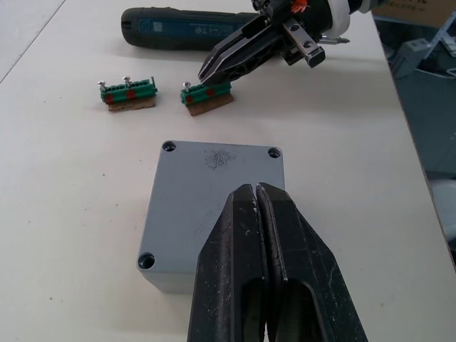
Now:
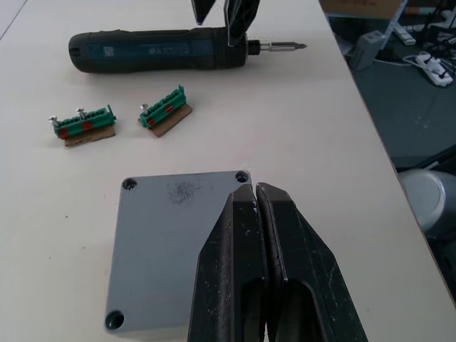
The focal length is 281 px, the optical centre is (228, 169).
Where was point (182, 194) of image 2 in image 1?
[217, 161]
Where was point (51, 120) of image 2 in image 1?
[99, 84]
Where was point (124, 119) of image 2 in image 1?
[165, 92]
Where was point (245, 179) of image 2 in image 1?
[276, 156]
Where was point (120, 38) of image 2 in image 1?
[170, 15]
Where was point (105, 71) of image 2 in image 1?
[152, 46]
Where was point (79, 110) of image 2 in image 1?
[125, 79]
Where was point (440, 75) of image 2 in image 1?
out of view
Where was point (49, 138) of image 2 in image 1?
[94, 102]
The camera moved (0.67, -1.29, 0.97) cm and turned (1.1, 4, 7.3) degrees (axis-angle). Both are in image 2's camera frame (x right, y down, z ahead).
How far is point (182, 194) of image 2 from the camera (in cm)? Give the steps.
In image 1: (217, 161)
Lens distortion: small
Corrected for the turn = (217, 161) rotated by (-1.1, -4, -7.3) degrees = (197, 169)
Shift in y = 169 − 194 = -25 px
Pixels from centre = 169 − 169 = 0 px
Depth = (focal length × move down − pixels from centre × move ahead) ÷ shift = (281 × (-1.29) − 0 × 0.97) ÷ (-25) = (-362.49 − 0) ÷ (-25) = -362.49 ÷ (-25) = 14.5 cm
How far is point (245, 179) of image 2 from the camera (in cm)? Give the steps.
In image 1: (276, 156)
Lens distortion: small
Corrected for the turn = (276, 156) rotated by (-1.1, -4, -7.3) degrees = (254, 157)
Shift in y = 157 − 179 = -22 px
Pixels from centre = 157 − 169 = -12 px
Depth = (focal length × move down − pixels from centre × move ahead) ÷ shift = (281 × (-1.29) − (-12) × 0.97) ÷ (-22) = (-362.49 − (-11.64)) ÷ (-22) = -350.85 ÷ (-22) = 15.9 cm
